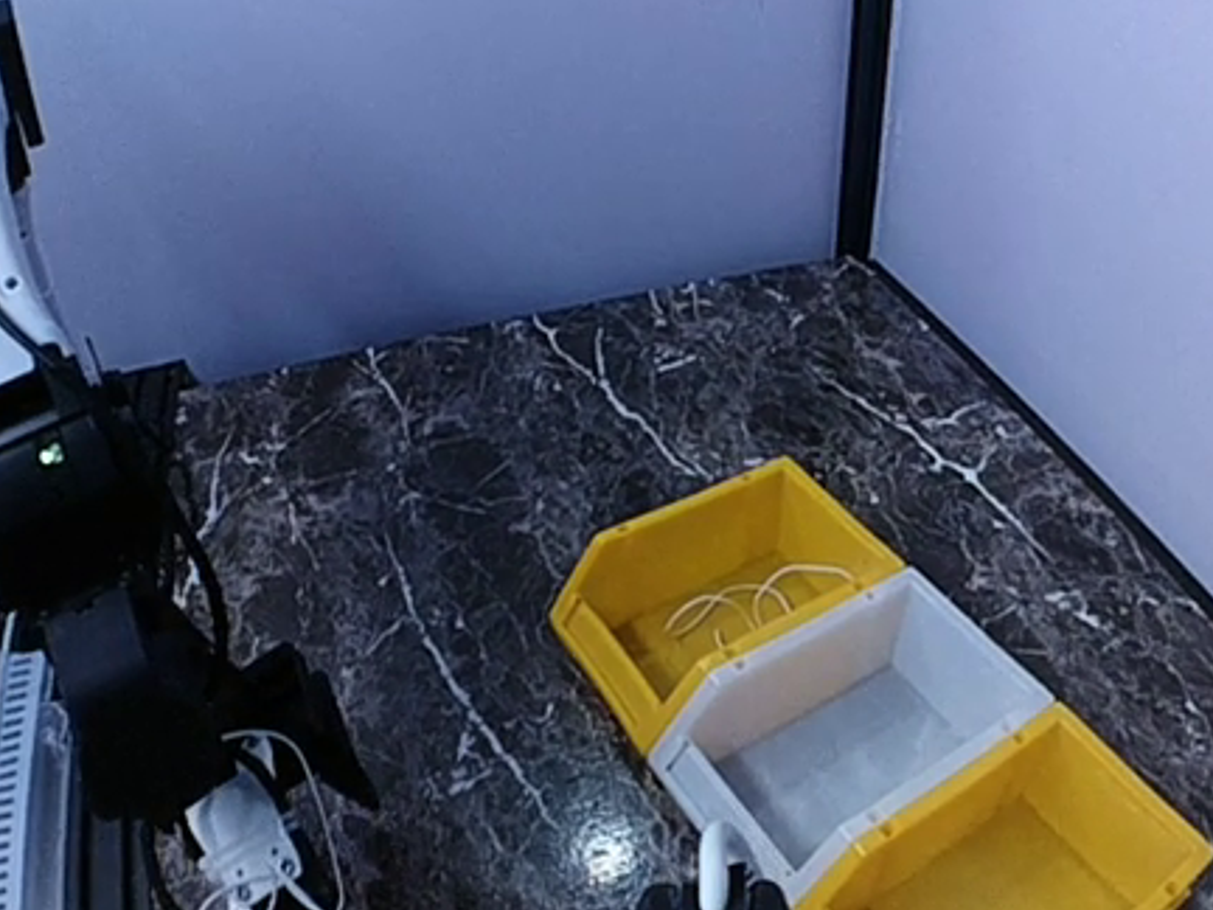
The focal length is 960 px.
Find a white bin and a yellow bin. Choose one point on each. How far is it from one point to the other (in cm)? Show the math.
White bin: at (840, 720), depth ≈ 55.2 cm
Yellow bin: at (762, 529), depth ≈ 63.5 cm
Offset in the image plane ≈ 11.5 cm
Depth offset = 63.5 - 55.2 = 8.3 cm
Distance = √(offset in the image plane² + depth offset²) = √(11.5² + 8.3²) = 14.2 cm
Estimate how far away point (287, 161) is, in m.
0.79
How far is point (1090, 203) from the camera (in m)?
0.70
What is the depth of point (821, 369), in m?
0.85
